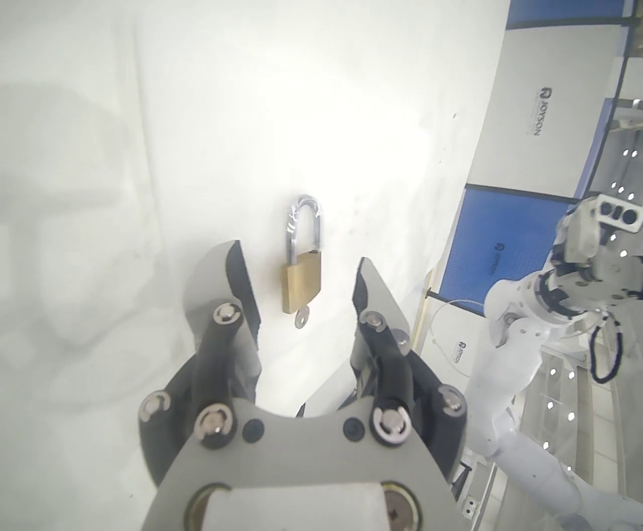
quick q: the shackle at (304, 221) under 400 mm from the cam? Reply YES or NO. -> YES
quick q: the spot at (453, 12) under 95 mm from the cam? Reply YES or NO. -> NO
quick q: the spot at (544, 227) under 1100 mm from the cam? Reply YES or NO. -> NO
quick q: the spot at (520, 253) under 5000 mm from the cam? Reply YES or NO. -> YES
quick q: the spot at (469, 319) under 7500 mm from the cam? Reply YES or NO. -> YES
